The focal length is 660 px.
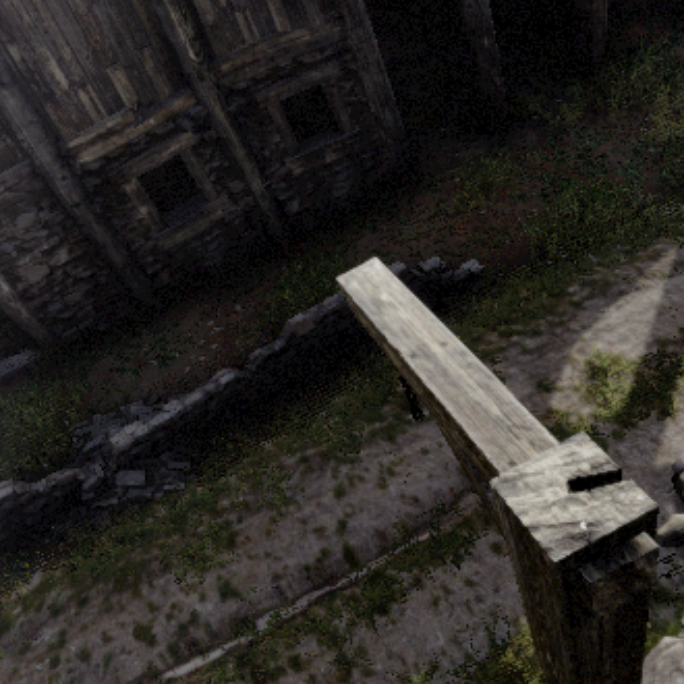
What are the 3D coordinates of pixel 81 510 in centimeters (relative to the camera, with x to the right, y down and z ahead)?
(-330, 216, 813)

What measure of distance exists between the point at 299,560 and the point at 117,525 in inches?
98.4

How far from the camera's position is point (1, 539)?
7908mm

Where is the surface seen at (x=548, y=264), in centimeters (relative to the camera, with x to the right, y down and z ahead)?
(291, -105, 963)

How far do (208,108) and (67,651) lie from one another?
295 inches

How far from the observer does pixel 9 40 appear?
8621 millimetres

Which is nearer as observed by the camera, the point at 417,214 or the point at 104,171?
the point at 104,171

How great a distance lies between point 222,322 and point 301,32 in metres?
4.37

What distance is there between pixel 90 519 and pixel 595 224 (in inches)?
311

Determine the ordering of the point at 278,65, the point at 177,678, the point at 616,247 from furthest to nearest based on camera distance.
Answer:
the point at 278,65 → the point at 616,247 → the point at 177,678

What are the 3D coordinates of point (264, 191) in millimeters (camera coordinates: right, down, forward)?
(-1271, -2359, 10972)

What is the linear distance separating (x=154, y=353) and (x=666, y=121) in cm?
916

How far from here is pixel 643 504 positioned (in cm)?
157

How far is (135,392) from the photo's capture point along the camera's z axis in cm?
972

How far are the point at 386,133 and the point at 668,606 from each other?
8.43 meters

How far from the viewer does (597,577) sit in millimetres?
1574

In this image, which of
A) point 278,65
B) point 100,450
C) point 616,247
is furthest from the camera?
point 278,65

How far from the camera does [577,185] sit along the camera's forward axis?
10882 millimetres

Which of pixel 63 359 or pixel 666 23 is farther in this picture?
pixel 666 23

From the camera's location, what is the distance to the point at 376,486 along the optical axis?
7.43 m

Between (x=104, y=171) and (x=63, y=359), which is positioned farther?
(x=63, y=359)

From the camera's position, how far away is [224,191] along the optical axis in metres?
10.8

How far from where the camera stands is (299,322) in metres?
8.65
